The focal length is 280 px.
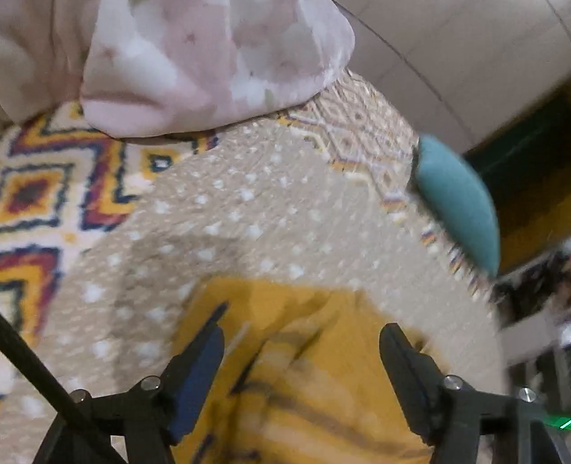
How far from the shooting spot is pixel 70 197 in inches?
6.85

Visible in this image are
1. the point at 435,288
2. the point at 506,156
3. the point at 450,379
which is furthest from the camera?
the point at 506,156

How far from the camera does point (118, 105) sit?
208 millimetres

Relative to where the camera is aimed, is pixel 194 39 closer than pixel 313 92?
Yes

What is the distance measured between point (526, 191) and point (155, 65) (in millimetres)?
3413

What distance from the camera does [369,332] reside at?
0.27 m

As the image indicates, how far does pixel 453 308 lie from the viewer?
1.466 feet

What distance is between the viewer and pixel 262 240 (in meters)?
0.27

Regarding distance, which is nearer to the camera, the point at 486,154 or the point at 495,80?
the point at 495,80

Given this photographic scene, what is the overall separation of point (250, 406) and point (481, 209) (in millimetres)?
766

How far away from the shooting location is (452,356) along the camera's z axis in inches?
14.24

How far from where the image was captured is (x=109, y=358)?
0.14 metres

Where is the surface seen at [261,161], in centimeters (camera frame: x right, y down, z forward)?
(-3.0, -8.8, 33.5)

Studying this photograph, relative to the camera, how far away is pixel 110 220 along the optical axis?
188 mm

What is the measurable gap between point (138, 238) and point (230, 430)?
0.500ft

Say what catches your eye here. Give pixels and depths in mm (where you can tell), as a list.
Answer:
- zigzag-patterned cover (23, 205)
- teal cushion (457, 205): 619 mm
- beige dotted blanket (260, 205): 292 mm
- pink floral pillow (212, 39): 214 mm
- yellow striped garment (329, 424): 172 mm

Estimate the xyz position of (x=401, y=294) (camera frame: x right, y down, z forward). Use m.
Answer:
(0.165, 0.088, 0.363)

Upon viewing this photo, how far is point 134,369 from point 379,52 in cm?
202.6
